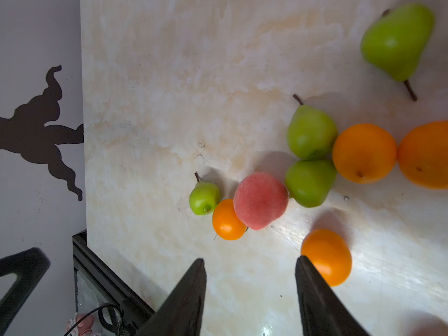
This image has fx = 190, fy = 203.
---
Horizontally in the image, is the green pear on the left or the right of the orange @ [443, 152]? left
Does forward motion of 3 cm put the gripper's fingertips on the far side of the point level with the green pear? no
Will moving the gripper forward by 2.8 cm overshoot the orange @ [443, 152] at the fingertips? yes
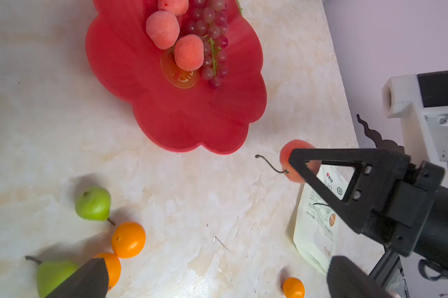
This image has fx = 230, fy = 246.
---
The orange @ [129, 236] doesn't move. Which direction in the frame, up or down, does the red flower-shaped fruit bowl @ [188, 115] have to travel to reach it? down
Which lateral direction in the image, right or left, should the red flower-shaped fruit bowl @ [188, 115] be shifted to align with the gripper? right
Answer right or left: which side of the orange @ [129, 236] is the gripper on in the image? right
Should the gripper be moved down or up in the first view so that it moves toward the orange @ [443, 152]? up
